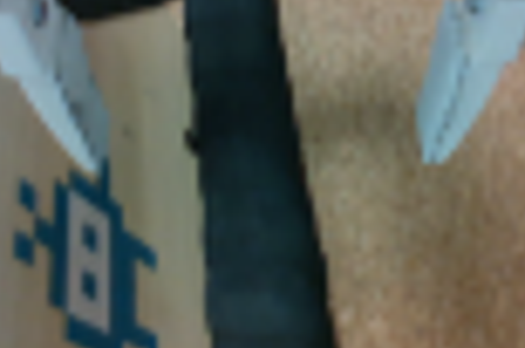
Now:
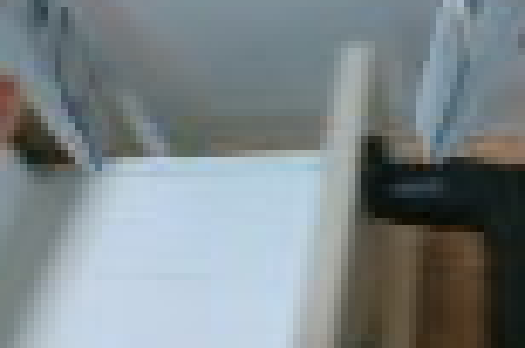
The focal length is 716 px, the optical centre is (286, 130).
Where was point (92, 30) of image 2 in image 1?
out of view
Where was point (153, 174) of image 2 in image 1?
out of view
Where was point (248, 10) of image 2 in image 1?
out of view
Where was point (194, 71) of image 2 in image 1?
out of view
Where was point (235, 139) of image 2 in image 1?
out of view
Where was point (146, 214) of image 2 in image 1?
out of view
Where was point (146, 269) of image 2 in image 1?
out of view
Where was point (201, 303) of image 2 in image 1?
out of view
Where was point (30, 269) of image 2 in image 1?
out of view
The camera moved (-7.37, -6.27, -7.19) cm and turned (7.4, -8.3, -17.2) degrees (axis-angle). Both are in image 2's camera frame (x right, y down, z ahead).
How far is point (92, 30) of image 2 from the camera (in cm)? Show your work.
Same point in image 1: out of view, so can't triangulate
Depth by eye ≈ 52.2 cm
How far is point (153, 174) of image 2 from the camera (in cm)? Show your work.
Same point in image 1: out of view, so can't triangulate
Depth by eye ≈ 45.0 cm
